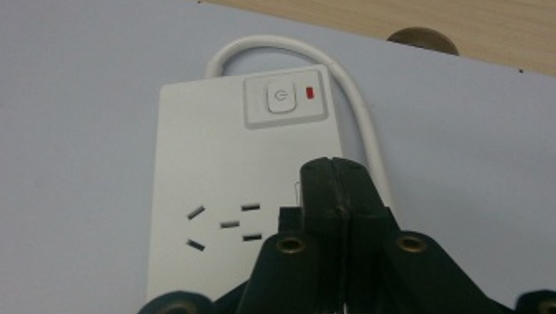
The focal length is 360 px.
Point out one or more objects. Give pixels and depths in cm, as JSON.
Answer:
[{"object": "power strip", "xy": [222, 167], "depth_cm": 16.1}]

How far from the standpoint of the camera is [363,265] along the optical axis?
0.074 meters

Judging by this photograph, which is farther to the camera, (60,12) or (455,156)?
(60,12)

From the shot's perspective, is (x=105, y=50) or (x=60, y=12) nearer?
(x=105, y=50)

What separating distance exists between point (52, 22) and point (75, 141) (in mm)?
101

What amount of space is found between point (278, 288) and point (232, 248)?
88 mm

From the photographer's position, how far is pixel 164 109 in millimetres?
179

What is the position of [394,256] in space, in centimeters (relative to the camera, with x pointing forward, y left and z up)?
(6.6, -2.2, -1.9)

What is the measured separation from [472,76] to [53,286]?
0.238 metres

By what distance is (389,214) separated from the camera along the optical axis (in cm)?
7.6

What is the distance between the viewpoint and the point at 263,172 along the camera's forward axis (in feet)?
0.515

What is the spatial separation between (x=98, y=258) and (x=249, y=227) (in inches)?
3.20

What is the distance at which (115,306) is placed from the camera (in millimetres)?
164

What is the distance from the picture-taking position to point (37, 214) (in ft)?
0.620

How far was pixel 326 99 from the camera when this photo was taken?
0.559 feet

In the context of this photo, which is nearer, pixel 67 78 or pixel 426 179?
pixel 426 179

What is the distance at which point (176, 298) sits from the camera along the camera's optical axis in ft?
0.201

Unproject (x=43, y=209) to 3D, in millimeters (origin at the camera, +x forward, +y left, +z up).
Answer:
(190, 119, -27)
